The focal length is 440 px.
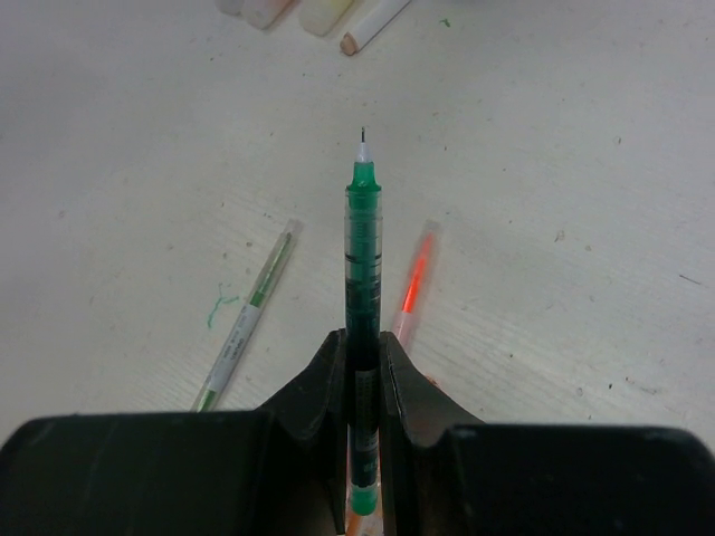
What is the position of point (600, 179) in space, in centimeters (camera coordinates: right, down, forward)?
(12.5, -5.1, 23.2)

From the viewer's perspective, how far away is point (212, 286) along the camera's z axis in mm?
250

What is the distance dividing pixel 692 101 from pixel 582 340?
0.488 feet

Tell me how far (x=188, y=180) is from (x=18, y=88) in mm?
173

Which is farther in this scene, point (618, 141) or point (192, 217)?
point (192, 217)

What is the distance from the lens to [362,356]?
4.77 inches

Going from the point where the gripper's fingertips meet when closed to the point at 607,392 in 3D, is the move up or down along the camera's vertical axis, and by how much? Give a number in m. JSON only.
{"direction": "down", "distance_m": 0.037}

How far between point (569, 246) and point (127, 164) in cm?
27.4

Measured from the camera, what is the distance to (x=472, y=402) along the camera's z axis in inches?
8.28

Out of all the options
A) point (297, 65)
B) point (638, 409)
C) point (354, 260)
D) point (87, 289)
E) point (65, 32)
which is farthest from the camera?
point (65, 32)

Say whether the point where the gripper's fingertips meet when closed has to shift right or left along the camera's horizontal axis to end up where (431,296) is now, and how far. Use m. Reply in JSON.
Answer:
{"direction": "right", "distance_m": 0.035}

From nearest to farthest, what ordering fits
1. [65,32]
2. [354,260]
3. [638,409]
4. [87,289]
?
[354,260] → [638,409] → [87,289] → [65,32]

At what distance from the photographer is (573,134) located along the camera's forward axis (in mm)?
242

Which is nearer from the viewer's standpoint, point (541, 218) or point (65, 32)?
point (541, 218)

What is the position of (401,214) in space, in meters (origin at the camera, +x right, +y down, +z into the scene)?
(0.020, -0.033, 0.245)

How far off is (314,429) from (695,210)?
237 millimetres

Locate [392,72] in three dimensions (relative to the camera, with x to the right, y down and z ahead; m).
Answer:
(0.016, -0.127, 0.274)

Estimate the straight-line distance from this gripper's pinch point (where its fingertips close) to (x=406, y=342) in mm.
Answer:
75

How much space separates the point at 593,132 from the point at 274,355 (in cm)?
21.3

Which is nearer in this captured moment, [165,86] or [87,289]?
[87,289]

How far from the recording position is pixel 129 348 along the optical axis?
24.7 centimetres

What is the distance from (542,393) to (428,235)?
0.10 m

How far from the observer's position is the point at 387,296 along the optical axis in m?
0.23

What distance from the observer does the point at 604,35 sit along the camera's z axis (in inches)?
10.13

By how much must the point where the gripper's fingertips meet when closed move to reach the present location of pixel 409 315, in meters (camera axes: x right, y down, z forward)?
(0.023, 0.003, 0.072)

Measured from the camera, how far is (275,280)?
24.5 cm

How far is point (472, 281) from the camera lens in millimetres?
227
